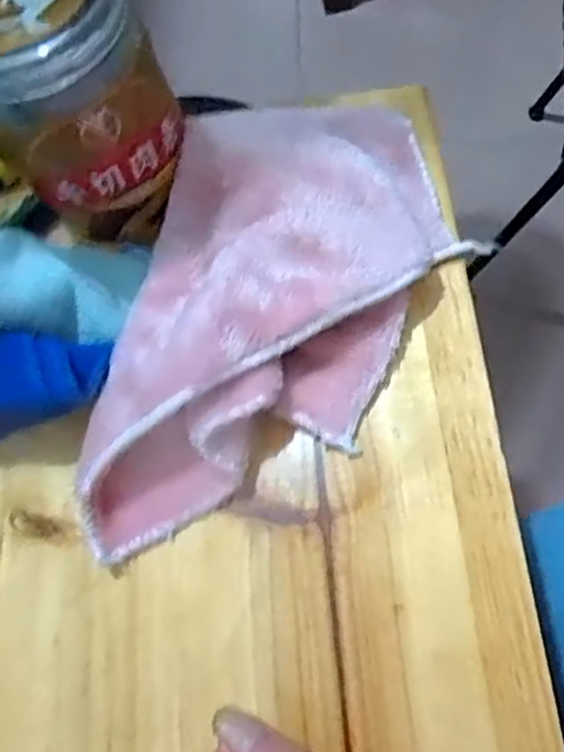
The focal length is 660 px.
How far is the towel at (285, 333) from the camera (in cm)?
31.3
